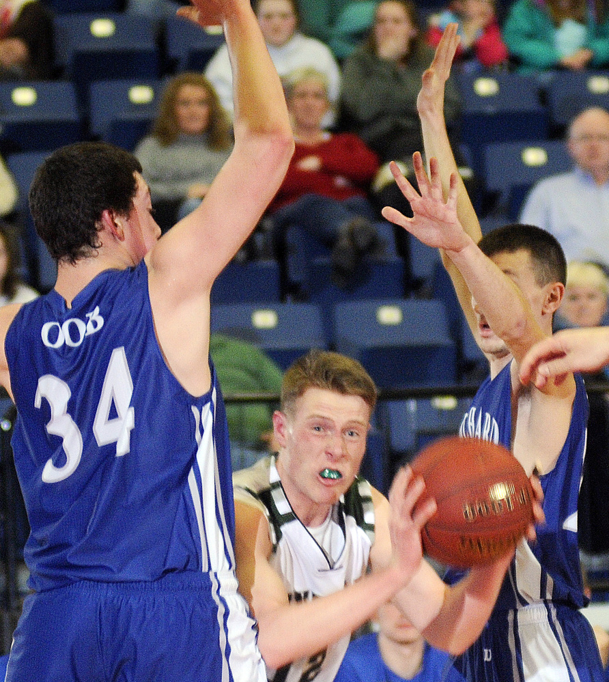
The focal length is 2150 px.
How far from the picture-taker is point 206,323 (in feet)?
16.2

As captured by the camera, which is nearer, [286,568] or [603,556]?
[286,568]

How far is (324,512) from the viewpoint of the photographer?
21.7 ft

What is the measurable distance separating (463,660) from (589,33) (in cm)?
1312

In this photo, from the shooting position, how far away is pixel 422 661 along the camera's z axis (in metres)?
8.57

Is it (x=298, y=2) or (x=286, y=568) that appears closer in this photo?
(x=286, y=568)

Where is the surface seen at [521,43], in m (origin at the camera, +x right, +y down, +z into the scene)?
(1.91, -2.62, 18.89)

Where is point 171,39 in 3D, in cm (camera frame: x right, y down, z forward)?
(-108, -246, 1753)

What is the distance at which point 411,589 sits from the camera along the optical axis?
6.14 meters

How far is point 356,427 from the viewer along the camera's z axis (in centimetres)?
653

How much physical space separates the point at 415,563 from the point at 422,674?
339cm

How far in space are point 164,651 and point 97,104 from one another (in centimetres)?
1159

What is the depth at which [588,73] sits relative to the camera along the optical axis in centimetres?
1795

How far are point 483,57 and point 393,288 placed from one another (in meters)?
4.92

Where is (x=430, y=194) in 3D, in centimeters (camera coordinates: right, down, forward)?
(33, -39, 571)

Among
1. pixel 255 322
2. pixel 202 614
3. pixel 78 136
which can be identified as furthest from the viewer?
pixel 78 136

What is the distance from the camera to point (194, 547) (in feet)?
16.2

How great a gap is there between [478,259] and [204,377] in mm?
1040

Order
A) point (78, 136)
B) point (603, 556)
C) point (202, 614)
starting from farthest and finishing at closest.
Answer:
1. point (78, 136)
2. point (603, 556)
3. point (202, 614)

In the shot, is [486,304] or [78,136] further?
[78,136]

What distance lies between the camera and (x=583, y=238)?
1451cm

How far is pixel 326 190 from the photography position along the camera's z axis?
14750 millimetres

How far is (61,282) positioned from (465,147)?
11.6 m
